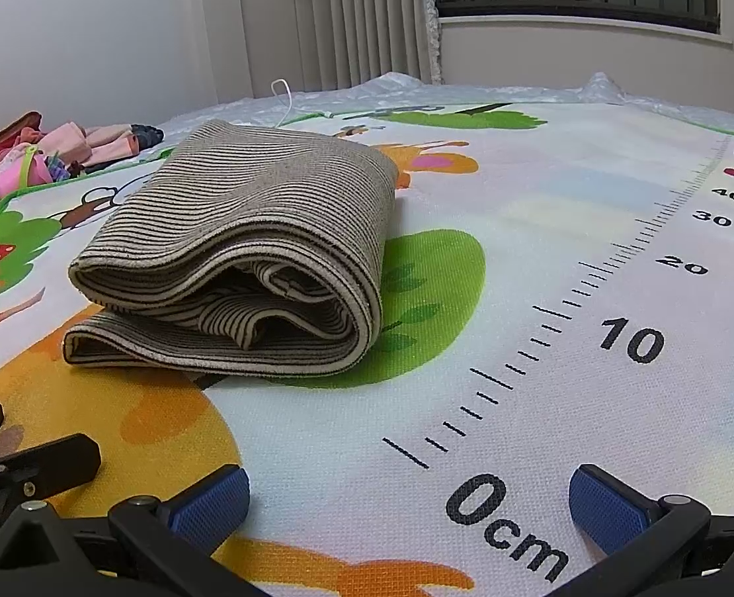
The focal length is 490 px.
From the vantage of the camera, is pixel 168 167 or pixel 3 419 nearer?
pixel 3 419

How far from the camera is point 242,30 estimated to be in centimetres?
194.6

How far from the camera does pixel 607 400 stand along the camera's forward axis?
6.42 inches

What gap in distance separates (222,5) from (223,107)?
0.70 m

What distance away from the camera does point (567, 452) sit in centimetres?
14.7

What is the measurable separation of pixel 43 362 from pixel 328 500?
7.95 inches

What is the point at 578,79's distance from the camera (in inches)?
72.33

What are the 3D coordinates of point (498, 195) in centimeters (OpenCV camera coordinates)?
(9.9, -8.0, 36.2)

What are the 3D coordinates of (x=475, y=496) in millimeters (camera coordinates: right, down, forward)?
(33, 60, 140)

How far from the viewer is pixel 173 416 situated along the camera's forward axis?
0.19m

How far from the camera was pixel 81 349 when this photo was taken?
0.22 metres

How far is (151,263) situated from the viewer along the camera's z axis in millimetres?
195

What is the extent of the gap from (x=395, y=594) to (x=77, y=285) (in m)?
0.19

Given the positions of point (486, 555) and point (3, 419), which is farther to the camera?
point (3, 419)

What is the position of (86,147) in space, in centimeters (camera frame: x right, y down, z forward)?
(-62.7, -34.8, 93.3)

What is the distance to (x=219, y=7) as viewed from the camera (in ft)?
5.92

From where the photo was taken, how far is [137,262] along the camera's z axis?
7.68 inches

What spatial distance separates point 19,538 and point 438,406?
0.475 ft

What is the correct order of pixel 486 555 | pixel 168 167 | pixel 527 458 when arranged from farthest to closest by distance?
pixel 168 167, pixel 527 458, pixel 486 555

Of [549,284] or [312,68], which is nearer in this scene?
[549,284]

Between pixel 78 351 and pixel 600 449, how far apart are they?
240mm

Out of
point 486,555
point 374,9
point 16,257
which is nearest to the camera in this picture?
point 486,555

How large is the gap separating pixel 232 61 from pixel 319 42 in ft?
1.75
